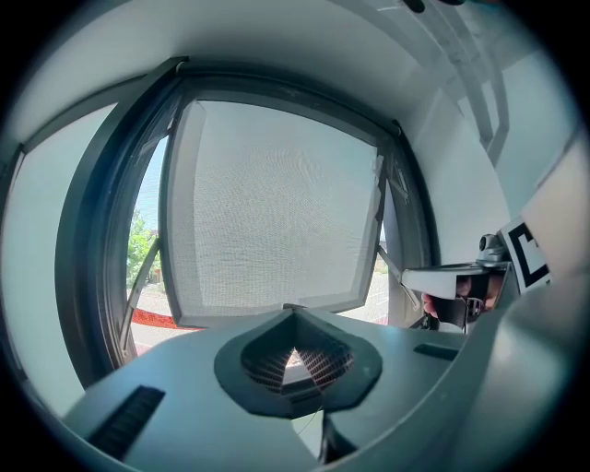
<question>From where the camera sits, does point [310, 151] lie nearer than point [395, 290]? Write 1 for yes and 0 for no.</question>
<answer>1</answer>
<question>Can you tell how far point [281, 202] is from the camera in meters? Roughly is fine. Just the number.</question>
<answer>0.44</answer>
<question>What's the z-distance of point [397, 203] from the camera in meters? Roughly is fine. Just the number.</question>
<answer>0.50</answer>
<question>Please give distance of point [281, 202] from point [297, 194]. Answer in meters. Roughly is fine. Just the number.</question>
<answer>0.06</answer>
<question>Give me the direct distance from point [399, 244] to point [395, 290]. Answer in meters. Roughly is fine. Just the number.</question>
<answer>0.21</answer>
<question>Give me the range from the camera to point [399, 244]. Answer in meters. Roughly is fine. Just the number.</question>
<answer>0.50</answer>
